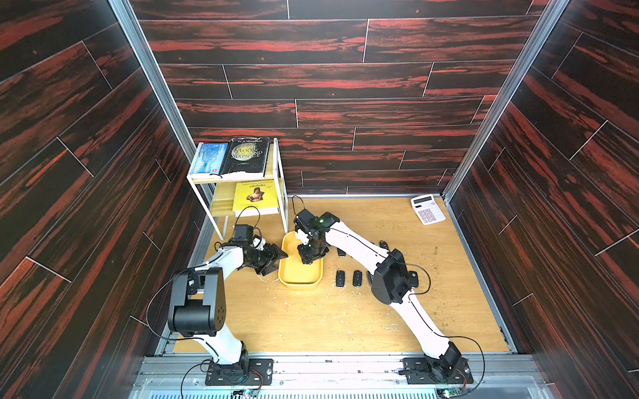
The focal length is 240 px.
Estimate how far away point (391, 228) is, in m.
1.111
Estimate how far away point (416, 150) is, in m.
1.054
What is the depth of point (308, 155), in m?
1.062
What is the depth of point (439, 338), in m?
0.659
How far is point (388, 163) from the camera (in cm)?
109.3
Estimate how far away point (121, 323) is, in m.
0.689
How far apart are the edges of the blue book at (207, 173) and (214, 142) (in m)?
0.154
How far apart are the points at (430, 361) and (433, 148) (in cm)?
81.8
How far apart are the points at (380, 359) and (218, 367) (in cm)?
49.1
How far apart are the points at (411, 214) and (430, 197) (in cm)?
13.0
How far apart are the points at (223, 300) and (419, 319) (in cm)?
49.1
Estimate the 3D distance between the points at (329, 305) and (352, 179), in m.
0.601
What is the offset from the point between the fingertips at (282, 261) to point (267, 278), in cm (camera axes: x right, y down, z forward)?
-6.3, 7.1, 1.9
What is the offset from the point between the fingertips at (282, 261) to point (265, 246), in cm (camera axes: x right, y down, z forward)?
-5.0, -6.3, -7.0
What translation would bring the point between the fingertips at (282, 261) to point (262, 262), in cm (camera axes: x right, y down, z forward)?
-5.3, -1.4, -10.9
